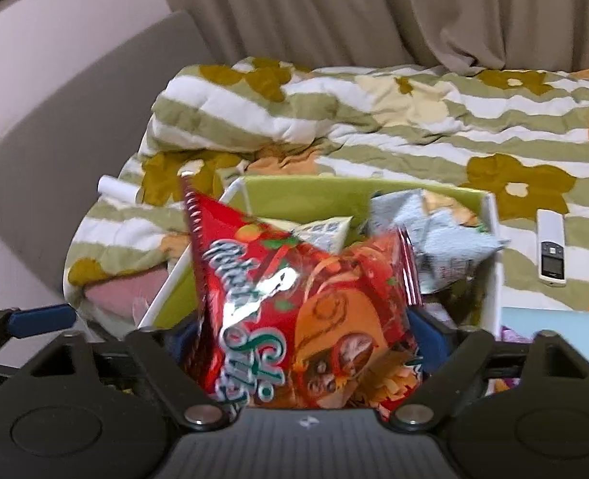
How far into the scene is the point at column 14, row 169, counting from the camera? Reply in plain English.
752 millimeters, roughly.
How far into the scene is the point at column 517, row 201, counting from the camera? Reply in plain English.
604 millimeters, roughly.
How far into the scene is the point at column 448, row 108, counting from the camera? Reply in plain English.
832 millimeters, roughly.
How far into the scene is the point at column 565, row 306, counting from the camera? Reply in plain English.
442 millimeters, roughly.
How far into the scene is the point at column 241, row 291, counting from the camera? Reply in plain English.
122 millimeters, roughly.
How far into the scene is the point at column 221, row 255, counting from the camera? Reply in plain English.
129 millimeters, roughly.
